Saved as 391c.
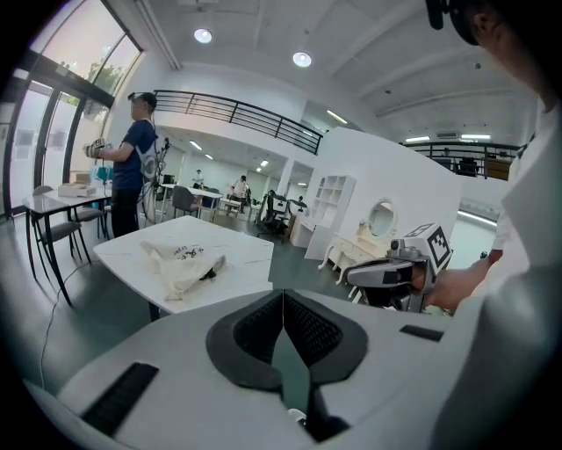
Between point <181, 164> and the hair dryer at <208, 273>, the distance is 7.05 meters.
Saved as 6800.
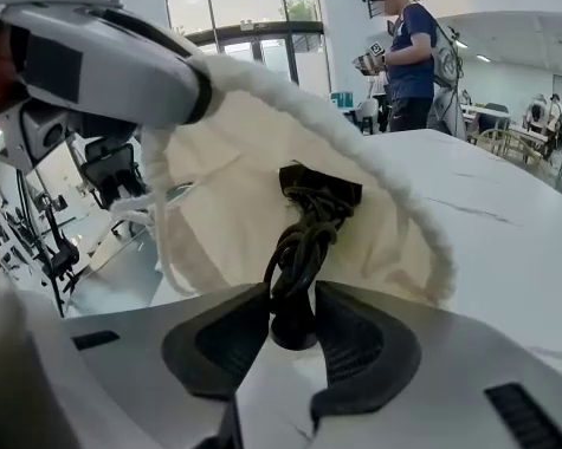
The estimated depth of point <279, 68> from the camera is 3.15 meters.
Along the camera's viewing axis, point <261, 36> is 2.61 meters out.
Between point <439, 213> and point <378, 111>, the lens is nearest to point <439, 213>.
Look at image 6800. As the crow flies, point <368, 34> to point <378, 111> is 3.95 meters.
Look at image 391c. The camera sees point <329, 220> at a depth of 3.06 meters.
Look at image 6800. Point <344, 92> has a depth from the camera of 2.82 meters.
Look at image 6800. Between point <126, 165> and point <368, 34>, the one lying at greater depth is point <368, 34>.
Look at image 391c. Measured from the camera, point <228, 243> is 0.73 meters away.
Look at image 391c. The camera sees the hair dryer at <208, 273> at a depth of 0.41 meters.
